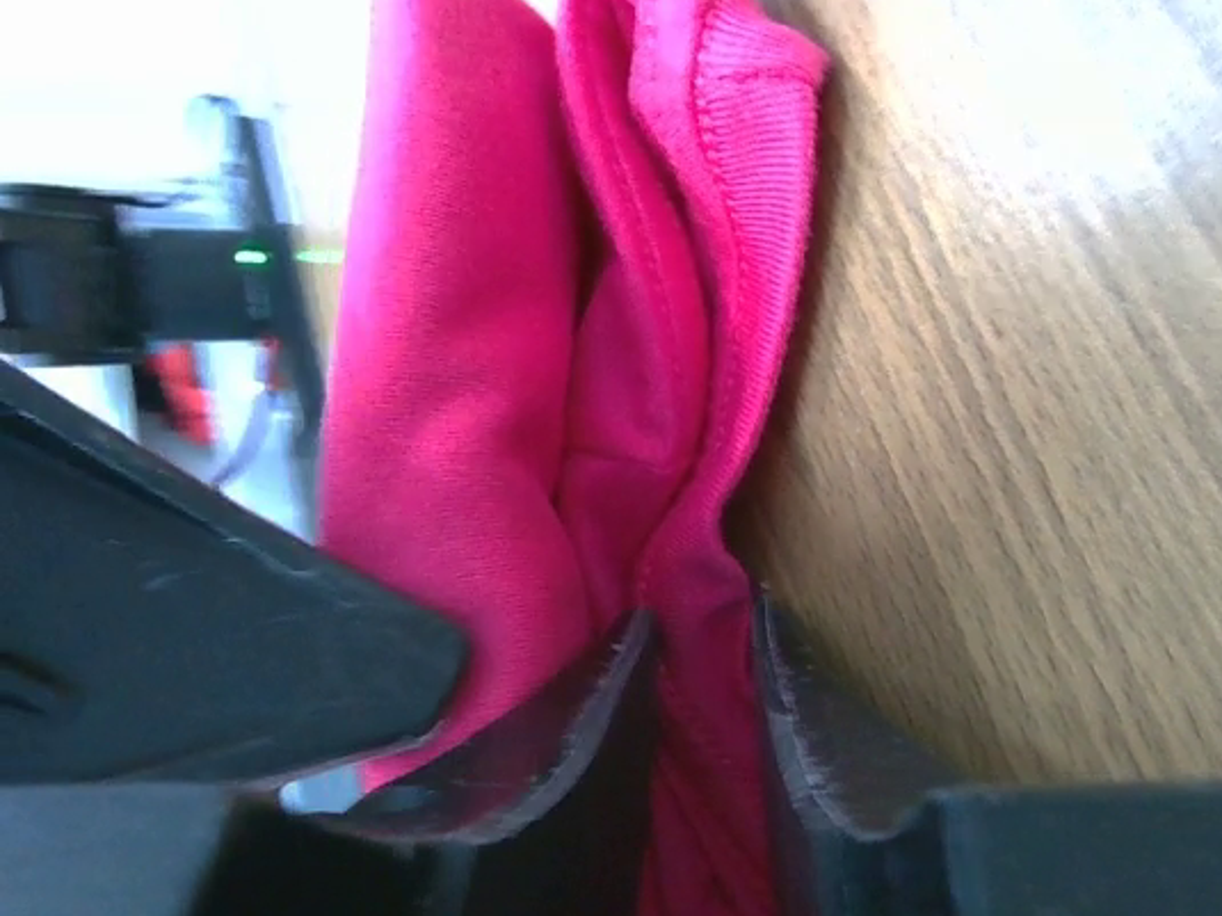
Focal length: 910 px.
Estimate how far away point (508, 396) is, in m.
0.132
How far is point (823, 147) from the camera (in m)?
0.120
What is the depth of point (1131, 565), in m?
0.094
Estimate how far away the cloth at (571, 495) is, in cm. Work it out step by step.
True size ≈ 5.7 cm
Edges: (322, 485), (724, 502)
Size in the image = √((724 − 322)² + (502 − 485)²) = 402 px
Distance = focal length × true size ÷ size in the image = 910 × 5.7 ÷ 402 = 12.9 cm
